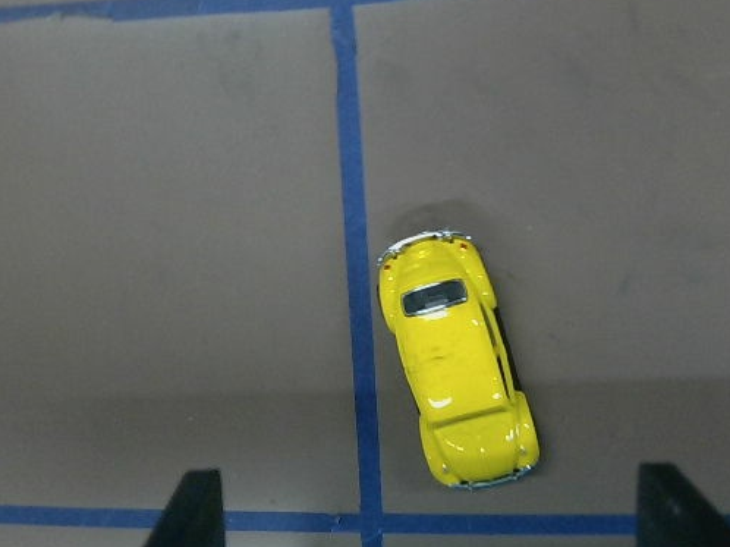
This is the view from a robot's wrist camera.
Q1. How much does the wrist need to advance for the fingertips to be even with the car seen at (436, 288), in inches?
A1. Roughly 5 inches ahead of the tips.

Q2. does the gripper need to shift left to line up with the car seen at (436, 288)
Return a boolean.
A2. false

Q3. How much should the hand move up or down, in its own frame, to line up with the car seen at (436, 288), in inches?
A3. Shift 1 inch up.

